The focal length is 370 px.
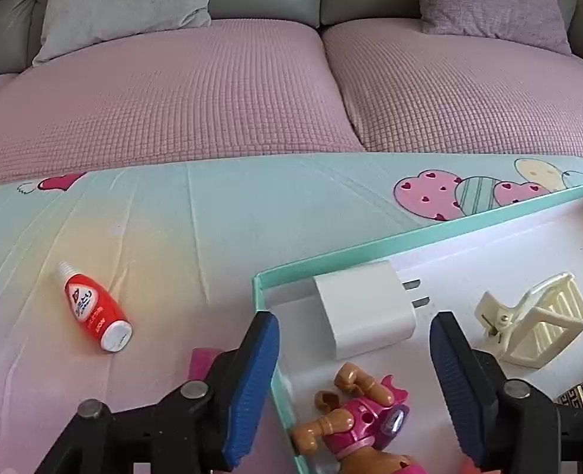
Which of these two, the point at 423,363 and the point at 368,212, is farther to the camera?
the point at 368,212

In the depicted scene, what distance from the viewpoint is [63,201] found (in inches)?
10.61

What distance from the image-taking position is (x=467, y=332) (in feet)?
0.583

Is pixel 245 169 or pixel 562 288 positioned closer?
pixel 562 288

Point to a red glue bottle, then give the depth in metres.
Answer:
(93, 309), 0.182 metres

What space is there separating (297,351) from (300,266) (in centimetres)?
4.3

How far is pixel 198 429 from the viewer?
0.217 ft

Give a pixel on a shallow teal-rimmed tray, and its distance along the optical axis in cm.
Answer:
[472, 229], 20.5 cm

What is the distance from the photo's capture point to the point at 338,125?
38.7cm

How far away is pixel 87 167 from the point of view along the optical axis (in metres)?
0.331

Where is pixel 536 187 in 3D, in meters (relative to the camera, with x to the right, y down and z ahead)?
(0.209, -0.043, 0.259)

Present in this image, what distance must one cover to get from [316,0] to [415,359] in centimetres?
81.1

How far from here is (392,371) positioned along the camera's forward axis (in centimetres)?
16.8

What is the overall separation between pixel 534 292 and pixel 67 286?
0.836 ft

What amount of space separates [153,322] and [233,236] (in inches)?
3.01

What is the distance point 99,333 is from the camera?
17.4cm

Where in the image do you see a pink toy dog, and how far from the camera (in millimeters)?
(371,454), 117 millimeters

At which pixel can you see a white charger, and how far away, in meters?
(366, 309), 0.166 meters

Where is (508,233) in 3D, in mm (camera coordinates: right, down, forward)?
(148, -2, 217)

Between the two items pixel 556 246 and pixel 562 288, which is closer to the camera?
pixel 562 288

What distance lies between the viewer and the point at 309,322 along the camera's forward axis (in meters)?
0.191
